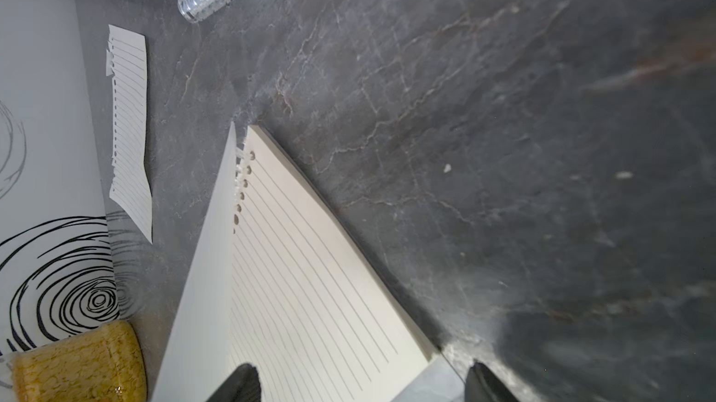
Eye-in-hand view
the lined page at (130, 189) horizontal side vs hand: left
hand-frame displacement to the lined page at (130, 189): 29.2 cm left, then 7.1 cm down, then 28.8 cm forward
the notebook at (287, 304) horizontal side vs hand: left
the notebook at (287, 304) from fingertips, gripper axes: 4.4 cm left, then 4.0 cm down, then 7.1 cm forward
